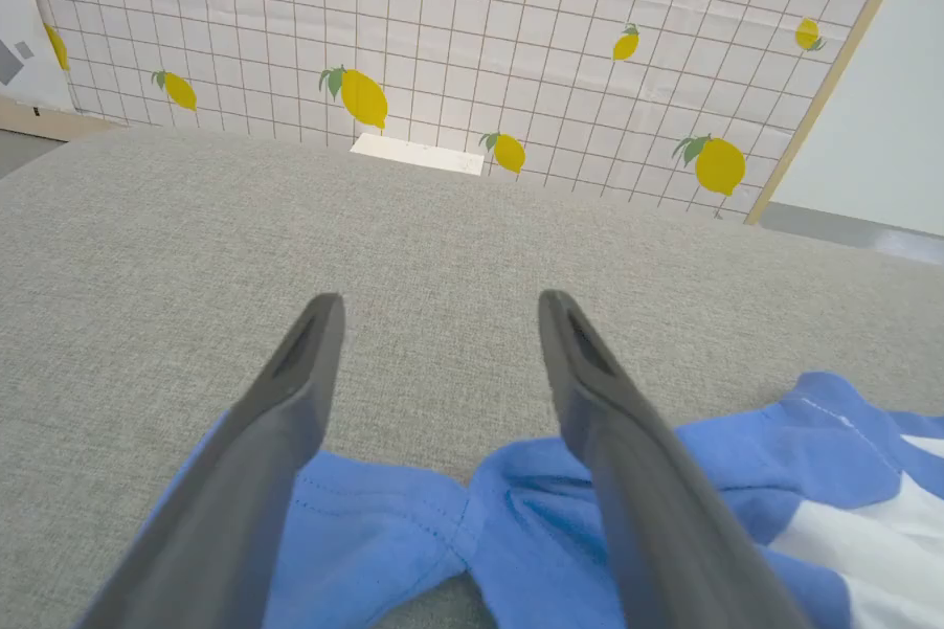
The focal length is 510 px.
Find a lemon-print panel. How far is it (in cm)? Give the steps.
Location: (433, 20)
Opposite edges: (70, 68), (843, 68)
Apparent size = 843 - 70 = 773 px
True size ≈ 126.7 cm
Distance from the camera = focal length · true size / apparent size = 510 · 126.7 / 773 = 83.6 cm
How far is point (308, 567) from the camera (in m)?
0.135
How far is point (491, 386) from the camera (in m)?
0.210
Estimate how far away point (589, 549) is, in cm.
15.6
